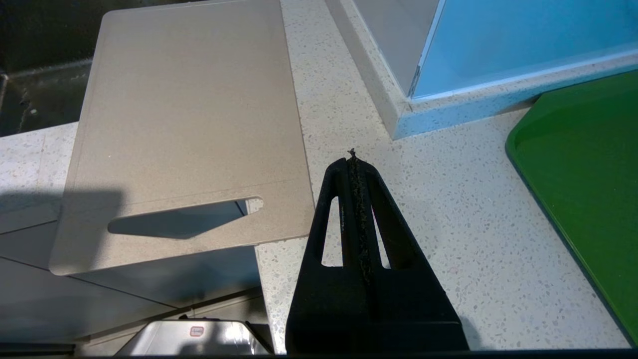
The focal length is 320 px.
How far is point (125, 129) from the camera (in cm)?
35.8
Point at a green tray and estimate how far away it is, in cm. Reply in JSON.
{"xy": [572, 140], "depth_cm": 37.2}
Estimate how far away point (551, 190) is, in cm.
33.7
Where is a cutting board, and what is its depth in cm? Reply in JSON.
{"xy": [189, 141], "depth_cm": 34.9}
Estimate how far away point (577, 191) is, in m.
0.337
